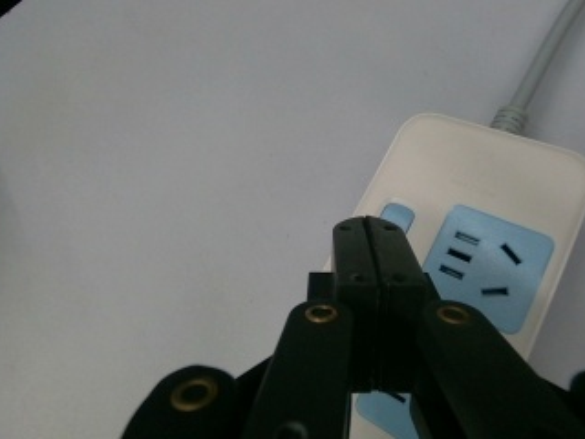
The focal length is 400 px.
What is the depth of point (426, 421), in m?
0.067
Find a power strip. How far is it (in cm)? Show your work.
Position in the image: (483, 191)
Endpoints: (370, 183), (566, 261)
Size in pixels = sqrt((566 - 370)^2 + (261 - 183)^2) = 211 px
Real size: about 6.9 cm
Depth = focal length * real size / size in pixels = 400 * 6.9 / 211 = 13.1 cm
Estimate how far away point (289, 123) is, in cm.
20.8
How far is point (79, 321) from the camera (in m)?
0.202
